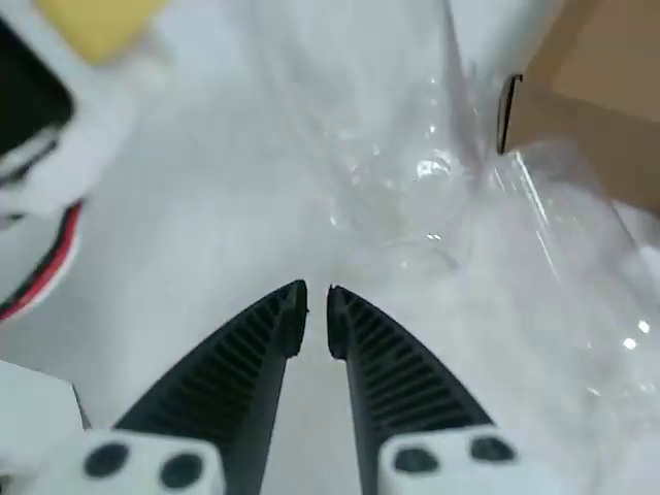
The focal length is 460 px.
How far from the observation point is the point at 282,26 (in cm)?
34.0

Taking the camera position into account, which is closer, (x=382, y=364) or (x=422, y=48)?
(x=382, y=364)

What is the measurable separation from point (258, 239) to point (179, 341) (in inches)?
2.57

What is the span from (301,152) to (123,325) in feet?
0.451

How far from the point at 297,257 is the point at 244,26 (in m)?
0.204

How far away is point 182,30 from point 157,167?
0.141 meters

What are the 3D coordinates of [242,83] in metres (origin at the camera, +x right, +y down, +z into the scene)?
(-0.065, -0.113, 0.318)

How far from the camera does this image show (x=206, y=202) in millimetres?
268

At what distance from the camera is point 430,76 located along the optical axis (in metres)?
0.294

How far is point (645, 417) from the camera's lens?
0.194m

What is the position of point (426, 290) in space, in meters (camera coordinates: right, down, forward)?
(0.044, 0.021, 0.232)

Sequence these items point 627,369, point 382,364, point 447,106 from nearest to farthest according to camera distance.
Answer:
point 382,364 < point 627,369 < point 447,106

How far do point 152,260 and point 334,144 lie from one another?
124mm

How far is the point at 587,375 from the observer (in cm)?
20.6

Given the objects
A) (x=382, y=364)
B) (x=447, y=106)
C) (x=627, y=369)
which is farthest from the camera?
(x=447, y=106)

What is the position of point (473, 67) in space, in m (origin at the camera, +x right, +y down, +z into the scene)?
(0.086, -0.114, 0.294)

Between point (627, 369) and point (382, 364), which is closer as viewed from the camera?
point (382, 364)

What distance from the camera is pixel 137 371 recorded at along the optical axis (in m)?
0.230

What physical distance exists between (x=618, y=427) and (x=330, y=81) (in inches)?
9.77

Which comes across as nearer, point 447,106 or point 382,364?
point 382,364

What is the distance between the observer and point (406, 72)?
0.981 feet

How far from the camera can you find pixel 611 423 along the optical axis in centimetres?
19.5

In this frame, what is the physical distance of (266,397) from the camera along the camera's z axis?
0.106m
